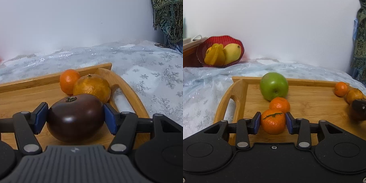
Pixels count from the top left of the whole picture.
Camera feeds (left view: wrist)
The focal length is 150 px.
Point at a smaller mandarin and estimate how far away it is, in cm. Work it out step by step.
Location: (69, 80)
Edges: (63, 91), (73, 69)
Apparent size = sqrt((73 - 63)^2 + (91 - 69)^2) = 24 px
Real size: about 4.0 cm
Depth = focal length * real size / apparent size = 150 * 4.0 / 24 = 25.0 cm
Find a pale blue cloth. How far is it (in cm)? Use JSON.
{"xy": [178, 85], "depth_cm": 23.3}
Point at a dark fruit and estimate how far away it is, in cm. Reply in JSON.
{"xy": [75, 117], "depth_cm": 11.6}
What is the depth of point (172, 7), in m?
0.406
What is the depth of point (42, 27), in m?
0.571
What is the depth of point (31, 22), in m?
0.559
